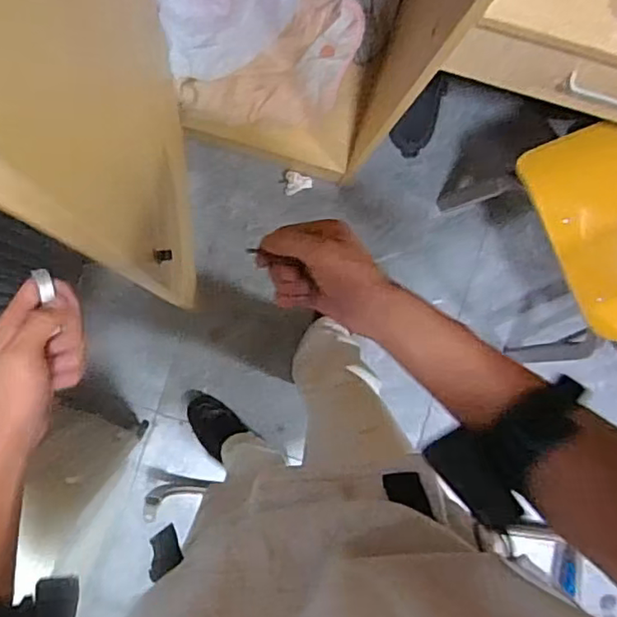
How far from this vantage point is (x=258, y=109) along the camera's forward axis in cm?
117.4

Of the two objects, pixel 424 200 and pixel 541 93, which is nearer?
pixel 541 93

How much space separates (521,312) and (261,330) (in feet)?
1.848

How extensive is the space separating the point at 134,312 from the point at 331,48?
68.5 centimetres

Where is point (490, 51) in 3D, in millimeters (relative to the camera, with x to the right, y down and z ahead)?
(212, -315, 765)

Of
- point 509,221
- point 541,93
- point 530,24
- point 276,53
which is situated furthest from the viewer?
point 509,221

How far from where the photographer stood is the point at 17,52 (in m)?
0.582

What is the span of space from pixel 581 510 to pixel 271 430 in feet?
3.162

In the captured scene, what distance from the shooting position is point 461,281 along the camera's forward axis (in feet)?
4.563

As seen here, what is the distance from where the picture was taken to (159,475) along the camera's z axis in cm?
126.9

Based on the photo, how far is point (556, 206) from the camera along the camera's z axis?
1.015 m

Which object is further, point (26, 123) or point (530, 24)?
point (530, 24)

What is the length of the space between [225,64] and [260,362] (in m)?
0.634

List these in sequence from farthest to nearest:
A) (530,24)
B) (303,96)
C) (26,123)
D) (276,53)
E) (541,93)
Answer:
(303,96), (276,53), (541,93), (530,24), (26,123)

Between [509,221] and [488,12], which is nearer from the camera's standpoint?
[488,12]

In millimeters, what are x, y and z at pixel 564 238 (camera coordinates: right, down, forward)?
(395, -114, 1026)

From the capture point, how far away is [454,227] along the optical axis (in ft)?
4.576

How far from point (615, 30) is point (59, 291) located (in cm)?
65.6

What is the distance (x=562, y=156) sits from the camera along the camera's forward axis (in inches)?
39.67

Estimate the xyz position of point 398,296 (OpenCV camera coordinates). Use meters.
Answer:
(0.062, -0.010, 0.462)

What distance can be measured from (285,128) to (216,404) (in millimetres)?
597

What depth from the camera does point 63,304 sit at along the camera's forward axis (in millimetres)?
422

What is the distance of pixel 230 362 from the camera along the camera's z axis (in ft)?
4.393
